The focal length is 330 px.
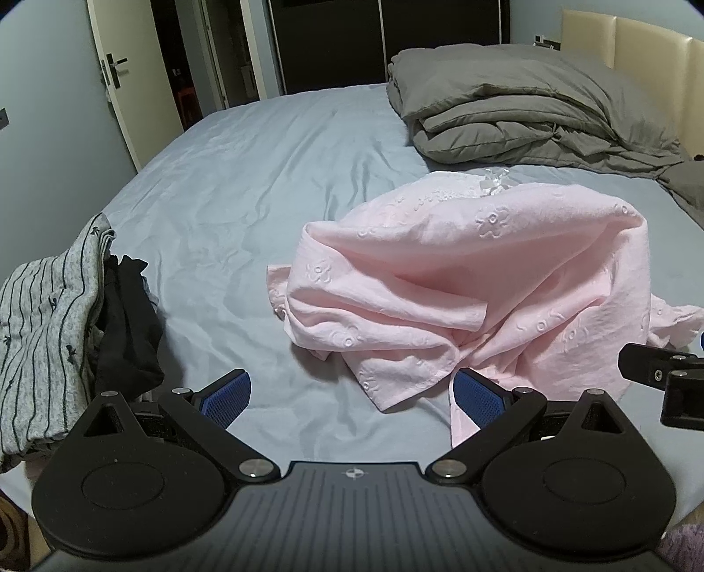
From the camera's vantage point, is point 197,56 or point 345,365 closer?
point 345,365

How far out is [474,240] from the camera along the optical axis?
0.237m

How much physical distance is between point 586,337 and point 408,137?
2.297 ft

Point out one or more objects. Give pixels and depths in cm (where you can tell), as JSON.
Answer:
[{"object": "crumpled pink garment", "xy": [461, 286], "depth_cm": 28.7}, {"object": "pale blue bed sheet", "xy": [247, 184], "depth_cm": 64.6}, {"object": "grey striped garment", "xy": [38, 326]}]

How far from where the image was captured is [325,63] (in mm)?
1982

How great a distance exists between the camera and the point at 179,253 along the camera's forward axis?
0.492 metres

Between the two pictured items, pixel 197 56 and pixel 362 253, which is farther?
pixel 197 56

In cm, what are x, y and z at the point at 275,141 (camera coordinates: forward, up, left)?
(83.0, 42.0, 21.9)

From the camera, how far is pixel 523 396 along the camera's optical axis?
90 mm

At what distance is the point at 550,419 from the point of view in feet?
0.265

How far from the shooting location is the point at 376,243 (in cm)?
27.2

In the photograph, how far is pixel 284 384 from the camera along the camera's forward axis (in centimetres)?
31.1

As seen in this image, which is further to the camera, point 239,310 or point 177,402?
point 239,310

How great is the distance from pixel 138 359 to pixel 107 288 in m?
0.101

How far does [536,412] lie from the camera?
3.09 inches

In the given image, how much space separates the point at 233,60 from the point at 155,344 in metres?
4.074

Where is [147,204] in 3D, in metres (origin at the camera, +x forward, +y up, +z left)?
(0.665, 0.212, 0.503)

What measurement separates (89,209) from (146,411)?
76.40 inches
